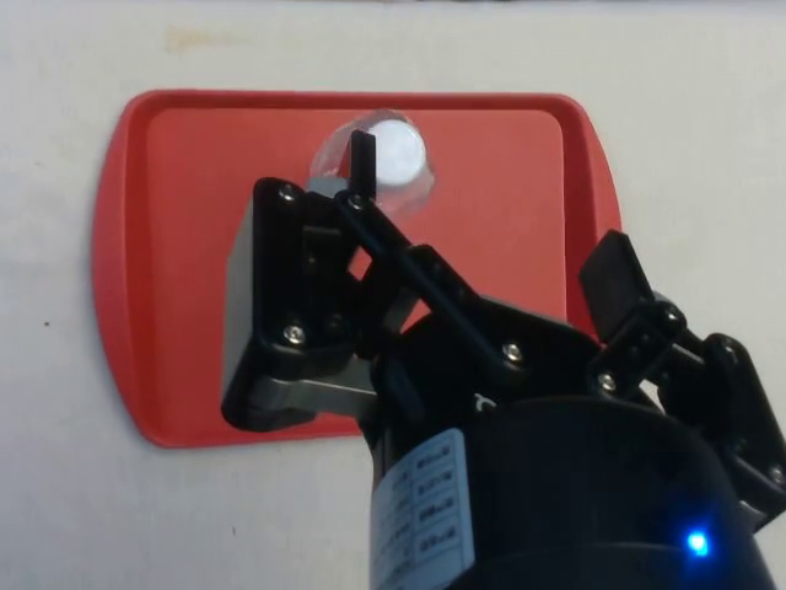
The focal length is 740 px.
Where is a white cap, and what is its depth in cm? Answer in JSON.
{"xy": [399, 141], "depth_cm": 35.3}
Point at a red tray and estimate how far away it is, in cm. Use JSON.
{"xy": [522, 203], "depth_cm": 59.9}
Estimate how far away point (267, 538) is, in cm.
57.1
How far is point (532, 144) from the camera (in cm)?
60.0
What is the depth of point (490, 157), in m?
0.595
